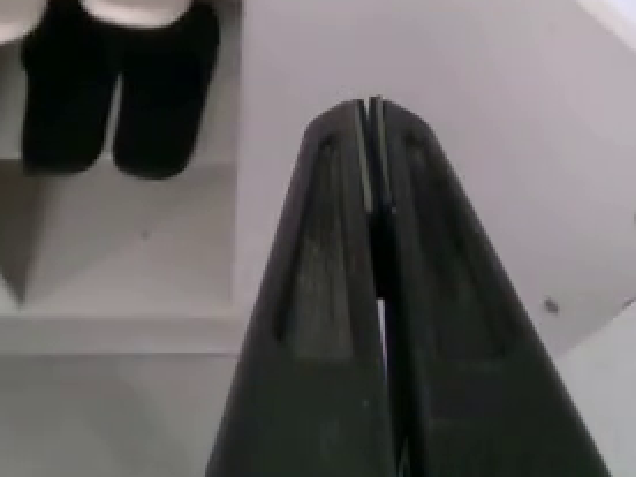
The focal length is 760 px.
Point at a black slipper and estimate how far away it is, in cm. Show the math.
Location: (167, 56)
Edges: (123, 88), (206, 92)
Apparent span = √((206 − 123)² + (92 − 88)²) = 83 px
Physical span ≈ 8.5 cm
Depth = focal length × physical span ÷ apparent span = 760 × 8.5 ÷ 83 = 77.8 cm
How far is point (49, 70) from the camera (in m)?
0.789
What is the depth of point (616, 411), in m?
1.132
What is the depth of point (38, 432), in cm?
103.8
